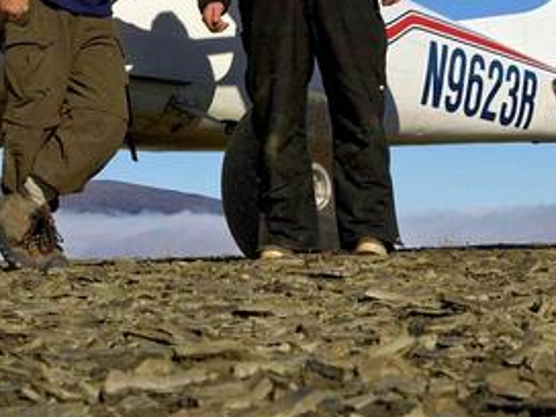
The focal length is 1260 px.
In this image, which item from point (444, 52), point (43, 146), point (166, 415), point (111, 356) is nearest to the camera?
point (166, 415)

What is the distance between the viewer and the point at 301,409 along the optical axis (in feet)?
7.25

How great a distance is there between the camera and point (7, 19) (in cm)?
515

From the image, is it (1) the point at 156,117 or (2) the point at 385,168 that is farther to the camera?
(1) the point at 156,117

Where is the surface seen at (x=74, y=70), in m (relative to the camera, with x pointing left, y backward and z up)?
(0.88, -5.37, 0.59)

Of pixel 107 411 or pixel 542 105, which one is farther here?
pixel 542 105

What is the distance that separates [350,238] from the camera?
541 centimetres

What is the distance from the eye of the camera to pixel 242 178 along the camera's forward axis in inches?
263

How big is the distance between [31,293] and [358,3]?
2.04 metres

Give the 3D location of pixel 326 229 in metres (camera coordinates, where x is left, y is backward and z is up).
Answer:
(-0.26, -7.06, -0.12)

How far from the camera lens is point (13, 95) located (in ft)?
17.0

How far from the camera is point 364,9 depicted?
5372mm

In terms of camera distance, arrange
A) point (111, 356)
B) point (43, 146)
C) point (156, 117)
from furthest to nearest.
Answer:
point (156, 117), point (43, 146), point (111, 356)

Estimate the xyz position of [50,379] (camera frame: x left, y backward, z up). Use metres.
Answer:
(0.47, -2.58, -0.35)

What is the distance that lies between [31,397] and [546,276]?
225cm

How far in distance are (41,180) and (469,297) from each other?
7.37 ft

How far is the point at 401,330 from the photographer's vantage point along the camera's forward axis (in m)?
2.99

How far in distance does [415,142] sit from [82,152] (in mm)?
3959

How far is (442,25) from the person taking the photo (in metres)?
8.70

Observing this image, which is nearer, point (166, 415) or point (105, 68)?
point (166, 415)

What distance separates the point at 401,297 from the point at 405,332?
569 mm

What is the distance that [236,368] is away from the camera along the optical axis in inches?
102

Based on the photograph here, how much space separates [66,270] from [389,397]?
9.41 feet
